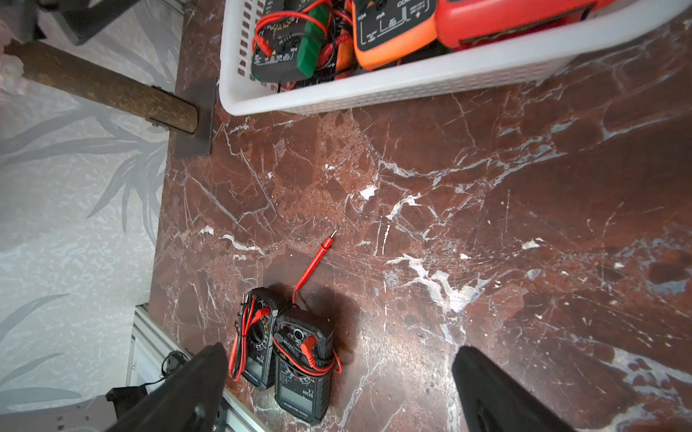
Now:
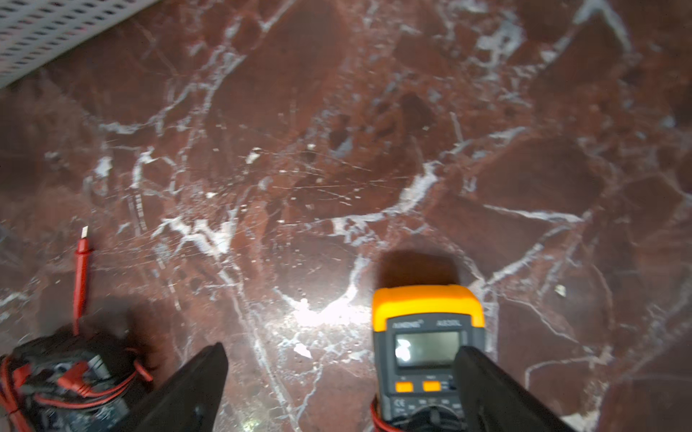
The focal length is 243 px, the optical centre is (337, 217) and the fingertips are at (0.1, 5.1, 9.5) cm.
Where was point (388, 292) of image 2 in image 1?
out of view
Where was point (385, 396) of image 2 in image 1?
out of view
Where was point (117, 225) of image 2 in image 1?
[359, 240]
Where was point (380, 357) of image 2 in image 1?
out of view
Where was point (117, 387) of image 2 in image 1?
[325, 369]
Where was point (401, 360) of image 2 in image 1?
out of view
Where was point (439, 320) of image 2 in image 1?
out of view
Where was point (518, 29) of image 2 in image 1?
out of view
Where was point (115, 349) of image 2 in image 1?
[331, 338]
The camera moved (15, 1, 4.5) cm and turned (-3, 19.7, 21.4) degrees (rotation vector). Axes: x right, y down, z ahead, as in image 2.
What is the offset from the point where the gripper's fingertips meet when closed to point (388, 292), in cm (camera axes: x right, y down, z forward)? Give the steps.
In image 1: out of view, so can't triangulate
Estimated depth ≈ 16.2 cm
Right of the camera ≈ 3.4 cm
Down from the camera ≈ 4.7 cm
Offset = (right, down, depth) - fingertips = (3.4, 4.7, 16.2) - (0.1, 5.1, 9.5) = (3.3, -0.4, 6.7) cm
Would closing now pinch that exact spot? no
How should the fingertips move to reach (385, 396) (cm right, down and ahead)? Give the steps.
In image 1: out of view, so can't triangulate
Estimated depth ≈ 15.6 cm
Right of the camera ≈ 3.1 cm
Down from the camera ≈ 10.7 cm
Offset = (right, down, depth) - fingertips = (3.1, 10.7, 15.6) - (0.1, 5.1, 9.5) = (3.0, 5.6, 6.1) cm
Would closing now pinch that exact spot? no
